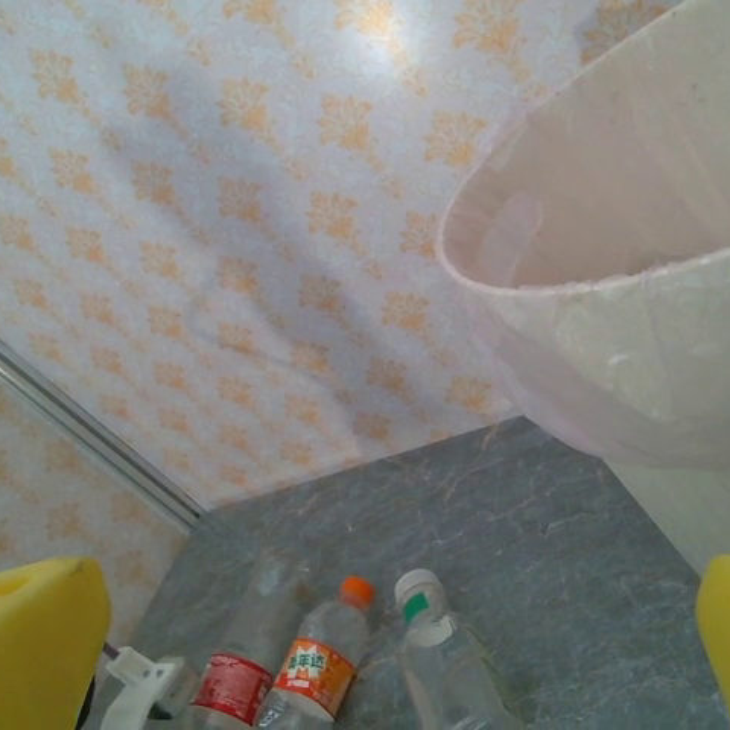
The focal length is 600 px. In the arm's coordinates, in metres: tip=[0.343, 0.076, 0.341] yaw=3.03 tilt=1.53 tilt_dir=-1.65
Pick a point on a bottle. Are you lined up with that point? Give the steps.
Bottle: at (446, 665)
Going straight down, the gripper lands: below the picture
Error right in the picture ≈ -0.153 m
Error up in the picture ≈ 0.193 m
Picture right, in the arm's axes = (cos(yaw), sin(yaw)) = (cos(3.03), sin(3.03)) = (-0.994, 0.111)
Picture up, in the arm's axes = (-sin(yaw), cos(yaw)) = (-0.111, -0.994)
Move = error right × picture right + error up × picture up = -0.153 × (-0.994, 0.111) + 0.193 × (-0.111, -0.994) = (0.131, -0.209) m
Goal = tip + move = (0.343, 0.076) + (0.131, -0.209) = (0.474, -0.133) m
Distance to move = √(0.131² + (-0.209)²) = 0.247 m
Lined up (within 0.02 m)? 0.247 ≥ 0.02, so no
